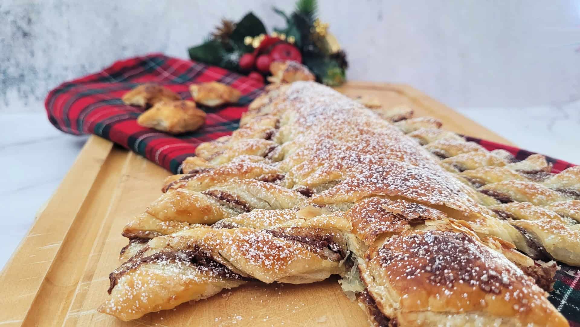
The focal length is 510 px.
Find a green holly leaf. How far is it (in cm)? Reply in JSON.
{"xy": [208, 52], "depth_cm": 63.0}
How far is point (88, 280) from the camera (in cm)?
26.9
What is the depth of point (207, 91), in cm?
49.6
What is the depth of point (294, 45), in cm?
64.8
